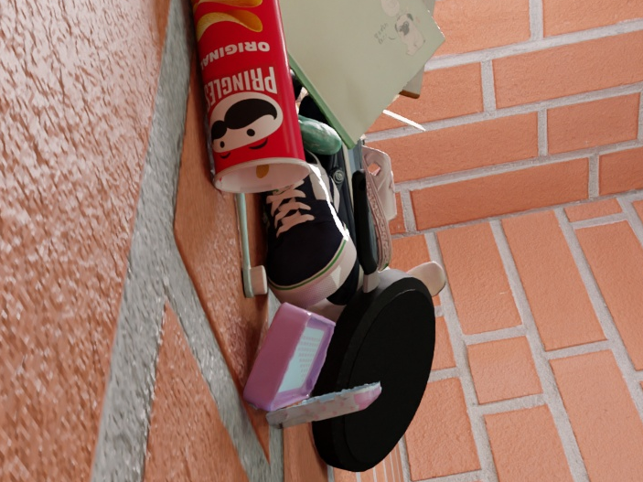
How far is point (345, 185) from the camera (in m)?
0.918
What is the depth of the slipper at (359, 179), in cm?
102.9
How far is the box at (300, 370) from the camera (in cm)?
65.3
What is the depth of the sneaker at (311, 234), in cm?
77.7
